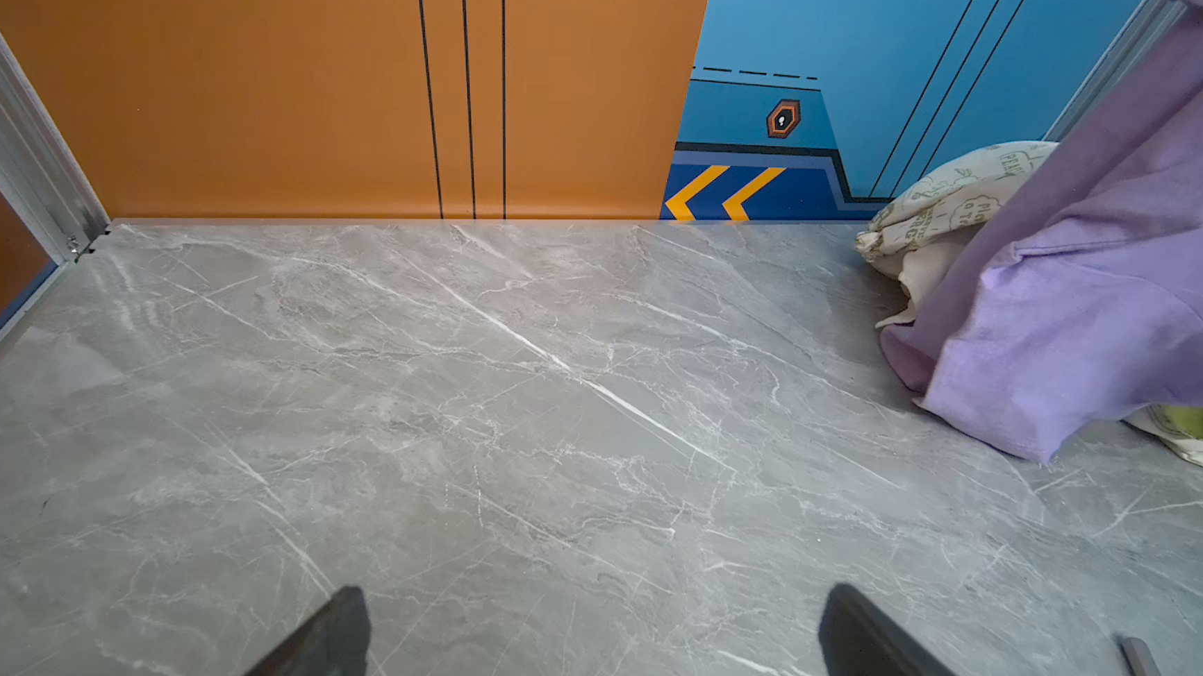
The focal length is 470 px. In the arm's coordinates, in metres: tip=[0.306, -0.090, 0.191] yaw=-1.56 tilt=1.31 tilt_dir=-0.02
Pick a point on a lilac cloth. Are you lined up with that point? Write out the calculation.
Lilac cloth: pixel (1104, 306)
Spot straight below the gripper: below the picture
Gap right in the picture: about 0.352 m
Gap up in the picture: about 0.214 m
Picture right, in the arm's axes = (cos(yaw), sin(yaw)) = (cos(-1.56), sin(-1.56)) = (0.011, -1.000)
Picture up, in the arm's axes = (-sin(yaw), cos(yaw)) = (1.000, 0.011)
Move = gap right * picture right + gap up * picture up = 0.352 * (0.011, -1.000) + 0.214 * (1.000, 0.011) = (0.218, -0.350) m
Goal = tip + move = (0.306, -0.090) + (0.218, -0.350) = (0.524, -0.440) m
Length of the move = sqrt(0.218^2 + (-0.350)^2) = 0.412 m
Lined up (within 0.02 m)? 0.412 >= 0.02, so no
